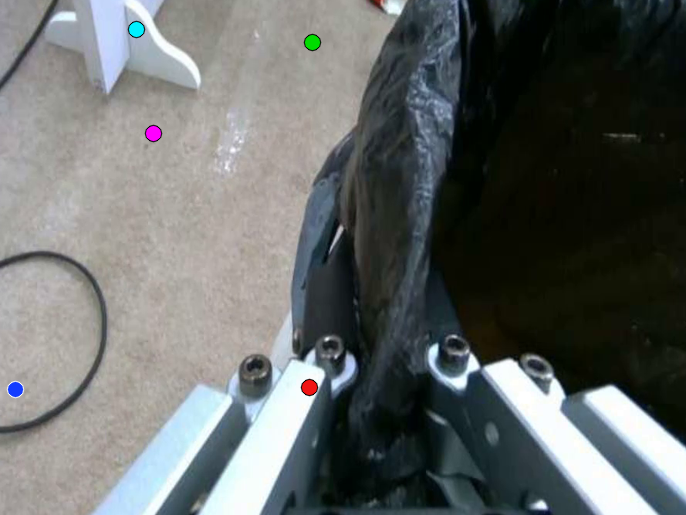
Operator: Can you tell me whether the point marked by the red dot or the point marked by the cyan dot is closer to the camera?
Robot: The point marked by the red dot
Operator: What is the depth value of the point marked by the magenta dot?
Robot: Approximately 70.8cm
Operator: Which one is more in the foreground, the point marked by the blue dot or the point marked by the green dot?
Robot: The point marked by the blue dot
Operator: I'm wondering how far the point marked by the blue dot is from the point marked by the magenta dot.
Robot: Approximately 39.5cm
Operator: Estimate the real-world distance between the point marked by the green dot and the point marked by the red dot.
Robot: Approximately 103.4cm
